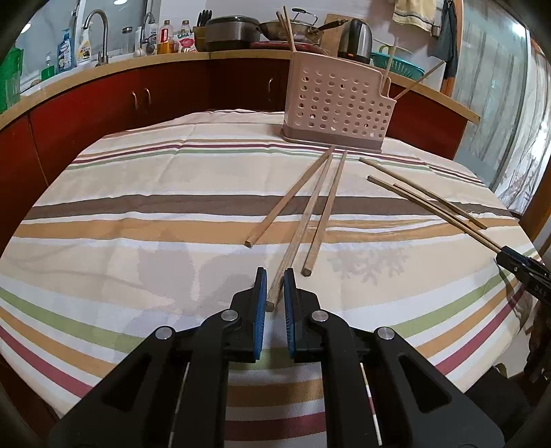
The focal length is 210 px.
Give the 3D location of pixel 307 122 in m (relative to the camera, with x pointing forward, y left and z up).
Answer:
(0.295, -0.048, 0.152)

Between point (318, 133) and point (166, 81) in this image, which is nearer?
point (318, 133)

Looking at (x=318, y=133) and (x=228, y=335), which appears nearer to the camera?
(x=228, y=335)

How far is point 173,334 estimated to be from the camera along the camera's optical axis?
6.3cm

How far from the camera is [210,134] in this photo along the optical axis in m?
0.311

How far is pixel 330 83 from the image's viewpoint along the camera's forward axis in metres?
0.252

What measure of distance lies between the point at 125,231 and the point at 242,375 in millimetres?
145

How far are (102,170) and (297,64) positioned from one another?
31.1 centimetres

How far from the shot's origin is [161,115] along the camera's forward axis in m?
0.640

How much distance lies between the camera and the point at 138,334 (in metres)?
0.091

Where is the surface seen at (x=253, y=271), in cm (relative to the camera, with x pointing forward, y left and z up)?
(13.7, 1.5, -3.3)

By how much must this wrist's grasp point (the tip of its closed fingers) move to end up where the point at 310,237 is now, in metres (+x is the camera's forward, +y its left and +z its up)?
(0.034, -0.028, 0.023)

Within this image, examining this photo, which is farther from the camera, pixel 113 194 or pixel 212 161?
pixel 212 161

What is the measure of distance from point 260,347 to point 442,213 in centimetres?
27.2

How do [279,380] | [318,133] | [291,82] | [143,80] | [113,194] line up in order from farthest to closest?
1. [143,80]
2. [318,133]
3. [291,82]
4. [113,194]
5. [279,380]

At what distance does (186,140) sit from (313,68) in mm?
215

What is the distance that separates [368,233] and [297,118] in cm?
20.8

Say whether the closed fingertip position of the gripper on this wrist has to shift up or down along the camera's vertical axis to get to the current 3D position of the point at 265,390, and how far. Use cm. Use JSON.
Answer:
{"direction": "down", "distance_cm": 5.0}

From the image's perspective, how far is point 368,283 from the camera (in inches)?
5.37

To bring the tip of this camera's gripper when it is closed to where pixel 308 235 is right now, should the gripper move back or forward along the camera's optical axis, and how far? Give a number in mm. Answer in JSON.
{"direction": "forward", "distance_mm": 36}

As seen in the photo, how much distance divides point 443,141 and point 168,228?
2.797 ft

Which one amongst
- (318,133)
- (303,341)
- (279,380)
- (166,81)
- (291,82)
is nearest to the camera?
(303,341)

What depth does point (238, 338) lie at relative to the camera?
0.068m

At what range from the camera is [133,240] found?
14.1 cm

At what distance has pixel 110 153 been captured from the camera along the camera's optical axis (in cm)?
25.8

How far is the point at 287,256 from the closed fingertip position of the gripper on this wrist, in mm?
22

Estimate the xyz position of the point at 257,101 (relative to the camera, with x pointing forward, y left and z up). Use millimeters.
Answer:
(777, 74, 499)
